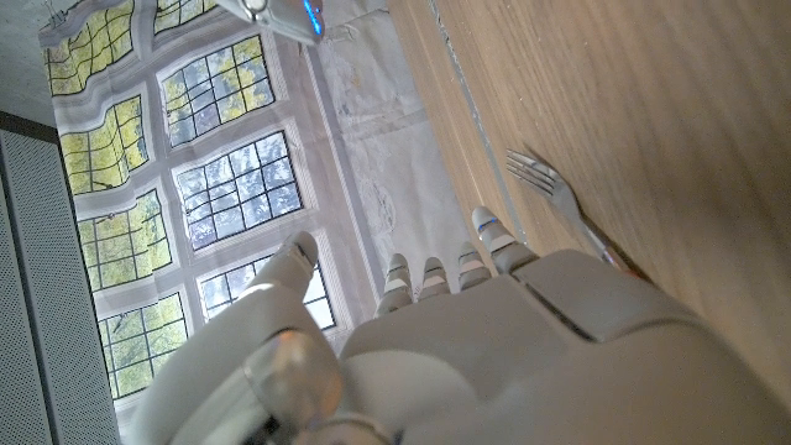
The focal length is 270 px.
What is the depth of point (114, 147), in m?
0.70
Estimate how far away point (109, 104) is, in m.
0.69
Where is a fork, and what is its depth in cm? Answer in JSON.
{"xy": [528, 167], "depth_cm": 20.9}
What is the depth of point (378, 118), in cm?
57.3
